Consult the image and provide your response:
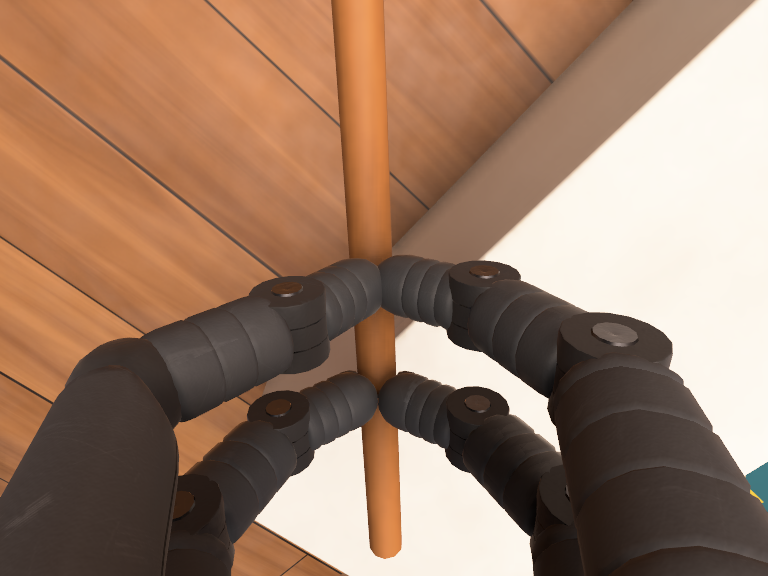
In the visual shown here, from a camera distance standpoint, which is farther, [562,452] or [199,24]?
[199,24]

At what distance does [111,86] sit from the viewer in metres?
0.324

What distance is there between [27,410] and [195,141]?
1.004 ft

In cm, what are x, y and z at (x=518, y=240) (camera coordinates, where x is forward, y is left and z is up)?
(22.3, -6.3, 2.2)

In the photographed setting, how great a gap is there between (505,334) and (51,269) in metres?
0.408

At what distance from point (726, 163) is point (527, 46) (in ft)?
0.522

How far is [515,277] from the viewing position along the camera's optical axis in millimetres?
105

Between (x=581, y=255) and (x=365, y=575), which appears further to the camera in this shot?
(x=365, y=575)

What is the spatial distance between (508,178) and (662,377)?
8.49 inches

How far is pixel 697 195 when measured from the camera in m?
0.215

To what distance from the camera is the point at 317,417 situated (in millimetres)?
125

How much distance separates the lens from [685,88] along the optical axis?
196mm

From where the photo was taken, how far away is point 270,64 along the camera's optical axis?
1.046ft

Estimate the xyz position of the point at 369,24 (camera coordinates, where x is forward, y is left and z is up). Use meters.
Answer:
(0.104, 0.003, 0.058)

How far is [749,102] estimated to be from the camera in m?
0.199

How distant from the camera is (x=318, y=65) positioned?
31.9cm

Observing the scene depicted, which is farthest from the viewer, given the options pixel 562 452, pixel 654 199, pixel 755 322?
pixel 755 322

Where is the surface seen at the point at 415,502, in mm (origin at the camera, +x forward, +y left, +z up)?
(293, -19, -132)

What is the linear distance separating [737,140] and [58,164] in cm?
41.4

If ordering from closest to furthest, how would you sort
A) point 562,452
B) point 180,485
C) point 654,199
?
1. point 562,452
2. point 180,485
3. point 654,199

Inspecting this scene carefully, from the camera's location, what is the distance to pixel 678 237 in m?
0.223

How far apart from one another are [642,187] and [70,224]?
1.267 ft
